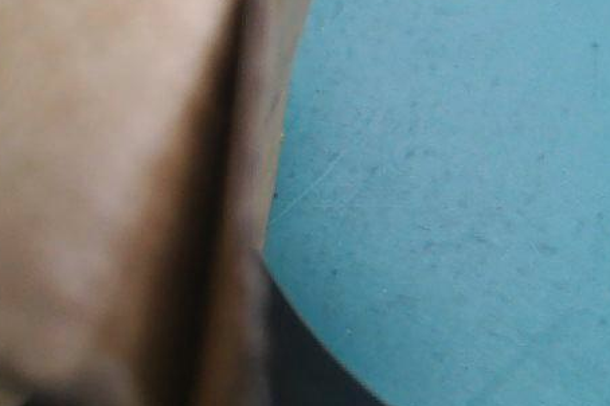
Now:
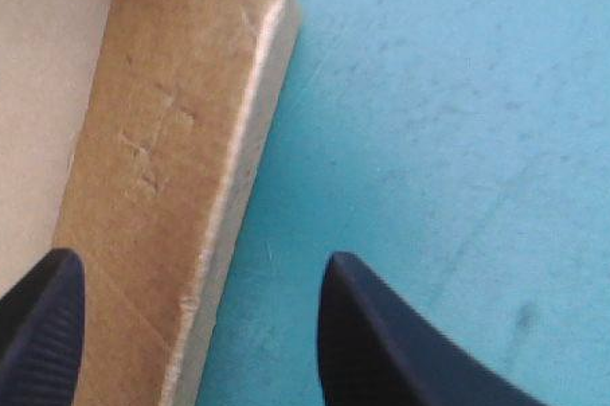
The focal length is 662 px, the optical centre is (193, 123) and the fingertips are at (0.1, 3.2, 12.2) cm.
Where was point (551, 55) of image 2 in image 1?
[597, 201]
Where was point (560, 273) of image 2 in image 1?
out of view
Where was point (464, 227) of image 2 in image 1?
[475, 381]
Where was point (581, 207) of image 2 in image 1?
out of view
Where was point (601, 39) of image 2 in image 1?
out of view
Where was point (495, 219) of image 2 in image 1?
[513, 378]
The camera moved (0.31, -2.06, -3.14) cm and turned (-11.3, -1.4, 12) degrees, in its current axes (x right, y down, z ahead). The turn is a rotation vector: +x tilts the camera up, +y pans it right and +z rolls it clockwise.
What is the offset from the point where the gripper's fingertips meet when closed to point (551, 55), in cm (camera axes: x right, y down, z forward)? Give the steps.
In image 1: (597, 201)
Lens distortion: small
Without the rotation = (597, 201) rotated by (11.3, 1.4, -12) degrees = (617, -19)
Disparity in y = -19 - 55 = -74 px
Pixels from centre = -19 - 123 = -142 px
Depth = (focal length · move down - pixels from centre · move ahead) / disparity = (662 · (-2.06) - (-142) · (-3.14)) / (-74) = (-1363.72 - 445.88) / (-74) = -1809.6 / (-74) = 24.5 cm
Right of the camera ≈ 13.1 cm
Down from the camera ≈ -2.5 cm
Offset = (right, down, depth) - fingertips = (13.1, -2.5, 24.5) - (0.1, 3.2, 12.2) = (13.0, -5.7, 12.3) cm
Between the fingers? no
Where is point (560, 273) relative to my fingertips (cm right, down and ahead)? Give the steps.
In image 1: out of view, so can't triangulate
Estimated depth ≈ 24.1 cm
Right of the camera ≈ 13.2 cm
Down from the camera ≈ 5.4 cm
Offset = (right, down, depth) - fingertips = (13.2, 5.4, 24.1) - (0.1, 3.2, 12.2) = (13.1, 2.2, 11.9) cm
Between the fingers? no
